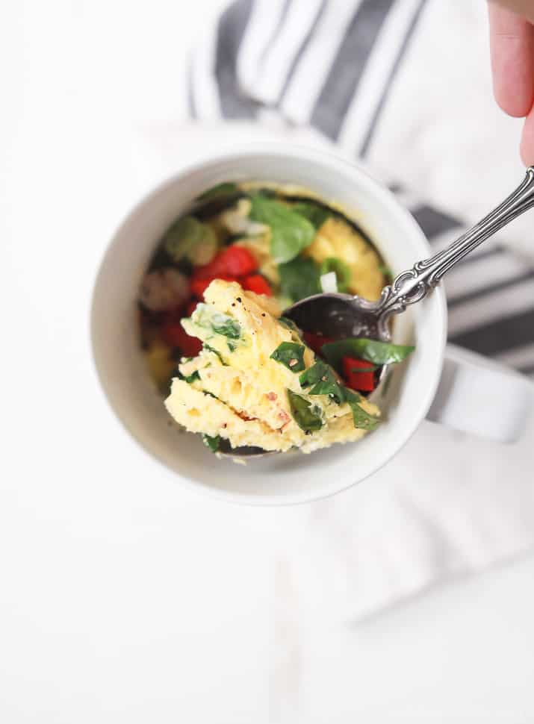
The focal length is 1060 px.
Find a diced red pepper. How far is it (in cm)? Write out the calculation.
Location: (228, 264)
Opposite edges: (193, 274), (253, 257)
Apparent span = √((253 − 193)² + (274 − 257)²) = 62 px
Actual span ≈ 1.7 cm
Depth = focal length × actual span ÷ apparent span = 1060 × 1.7 ÷ 62 = 29.1 cm
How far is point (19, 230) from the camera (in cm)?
32.8
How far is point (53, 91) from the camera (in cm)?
32.6
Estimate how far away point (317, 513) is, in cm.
32.4
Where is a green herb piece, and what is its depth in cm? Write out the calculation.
Location: (365, 351)
Opposite edges: (321, 351), (411, 351)
Apparent span = 411 − 321 = 90 px
Actual span ≈ 2.2 cm
Depth = focal length × actual span ÷ apparent span = 1060 × 2.2 ÷ 90 = 25.9 cm
